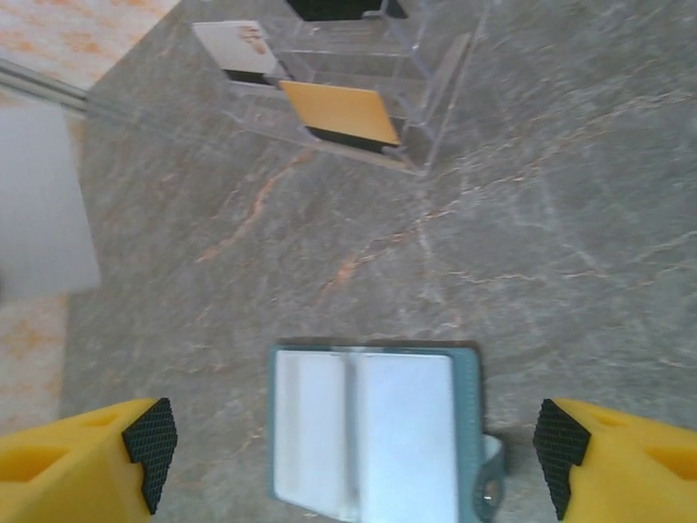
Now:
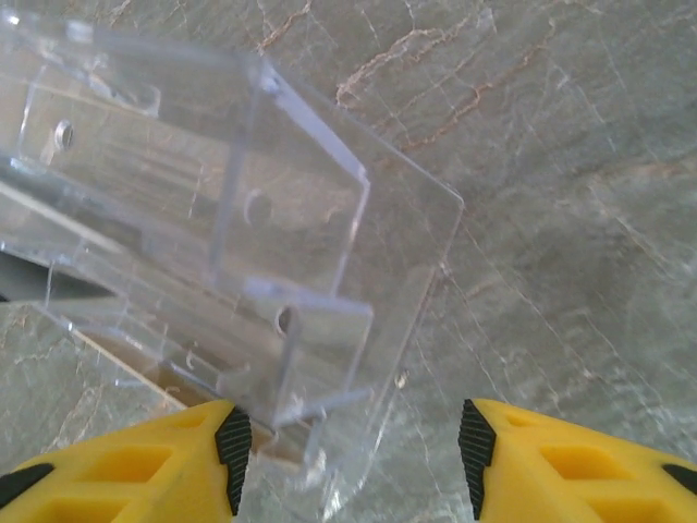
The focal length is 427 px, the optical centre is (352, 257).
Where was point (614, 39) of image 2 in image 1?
out of view
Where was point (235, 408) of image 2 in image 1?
on the gripper
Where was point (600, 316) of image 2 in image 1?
[557, 47]
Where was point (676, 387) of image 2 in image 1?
[586, 77]
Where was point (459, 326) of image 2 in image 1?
[484, 66]
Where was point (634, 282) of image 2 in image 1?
[578, 26]
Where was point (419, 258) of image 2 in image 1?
[471, 33]
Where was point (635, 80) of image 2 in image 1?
out of view
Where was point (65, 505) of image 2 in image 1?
on the gripper
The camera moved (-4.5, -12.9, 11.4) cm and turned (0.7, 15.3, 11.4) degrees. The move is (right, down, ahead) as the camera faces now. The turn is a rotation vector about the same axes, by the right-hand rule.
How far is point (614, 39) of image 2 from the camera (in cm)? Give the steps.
In image 1: out of view, so can't triangulate
Estimated depth ≈ 11.2 cm
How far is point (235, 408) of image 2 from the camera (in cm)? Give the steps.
In image 1: it moves with the camera, so can't triangulate
Estimated depth ≈ 8.5 cm
